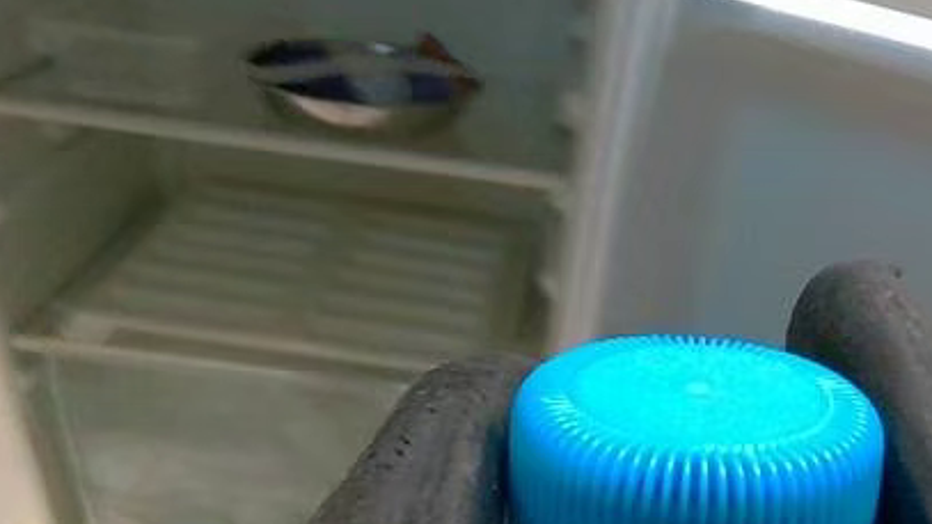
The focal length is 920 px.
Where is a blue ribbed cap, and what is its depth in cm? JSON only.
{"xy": [694, 477], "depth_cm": 6.5}
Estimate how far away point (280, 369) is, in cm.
66.6
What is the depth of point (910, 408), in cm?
7.4
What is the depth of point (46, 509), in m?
0.729
